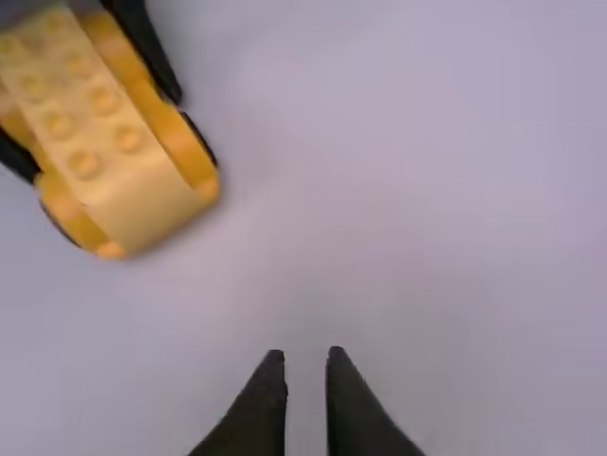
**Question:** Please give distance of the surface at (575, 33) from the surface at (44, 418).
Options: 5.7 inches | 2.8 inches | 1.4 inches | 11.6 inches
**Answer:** 11.6 inches

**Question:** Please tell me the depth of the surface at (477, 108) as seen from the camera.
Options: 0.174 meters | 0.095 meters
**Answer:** 0.174 meters

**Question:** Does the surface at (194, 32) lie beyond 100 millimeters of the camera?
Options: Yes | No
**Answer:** Yes

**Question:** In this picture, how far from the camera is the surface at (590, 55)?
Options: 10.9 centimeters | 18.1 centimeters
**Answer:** 18.1 centimeters

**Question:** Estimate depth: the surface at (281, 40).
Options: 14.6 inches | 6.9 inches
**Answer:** 6.9 inches

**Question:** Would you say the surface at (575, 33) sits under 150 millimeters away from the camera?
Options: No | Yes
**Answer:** No

